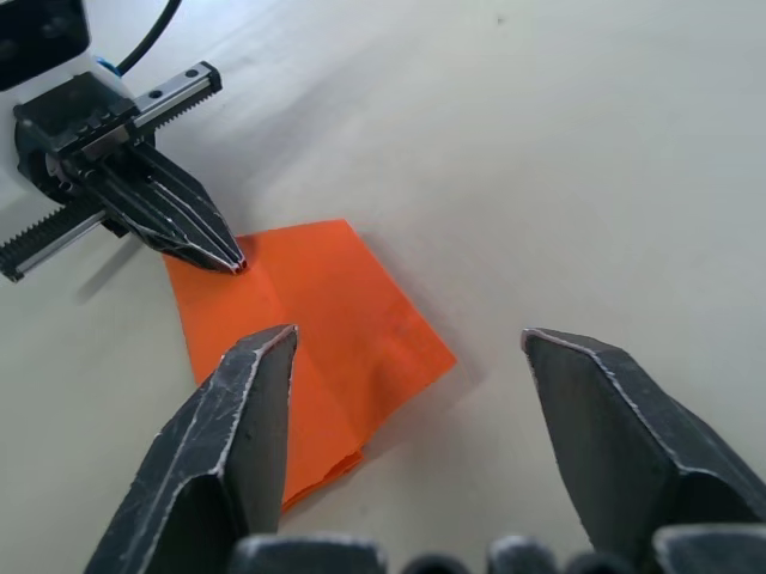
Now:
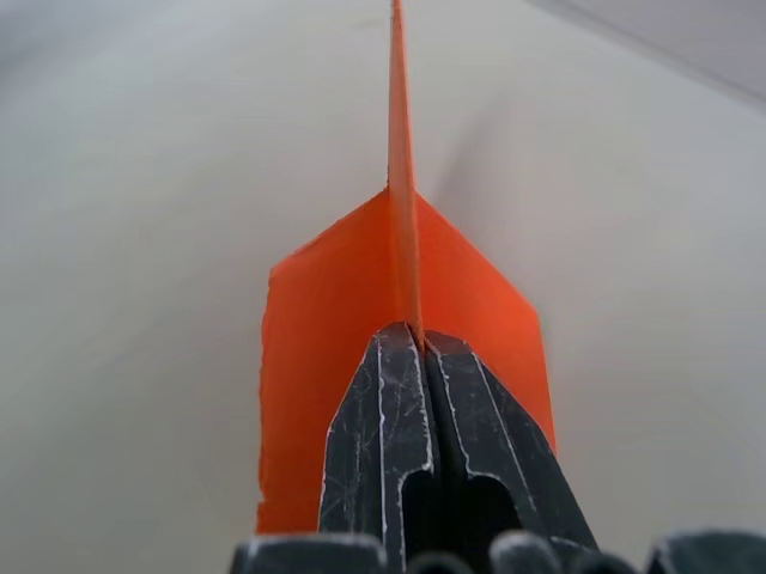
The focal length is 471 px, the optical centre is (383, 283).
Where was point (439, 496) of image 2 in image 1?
on the gripper
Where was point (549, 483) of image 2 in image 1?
on the gripper
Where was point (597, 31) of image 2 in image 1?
out of view
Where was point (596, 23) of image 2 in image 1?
out of view
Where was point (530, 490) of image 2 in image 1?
on the gripper
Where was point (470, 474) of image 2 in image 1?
on the gripper
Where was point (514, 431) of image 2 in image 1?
on the gripper
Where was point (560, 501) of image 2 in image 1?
on the gripper
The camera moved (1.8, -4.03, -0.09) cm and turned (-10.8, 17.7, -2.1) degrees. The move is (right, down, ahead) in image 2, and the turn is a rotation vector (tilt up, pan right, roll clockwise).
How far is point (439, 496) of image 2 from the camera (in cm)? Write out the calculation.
In image 1: it moves with the camera, so can't triangulate
Estimated depth ≈ 5.9 cm
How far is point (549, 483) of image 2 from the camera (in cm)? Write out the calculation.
In image 1: it moves with the camera, so can't triangulate
Estimated depth ≈ 5.9 cm
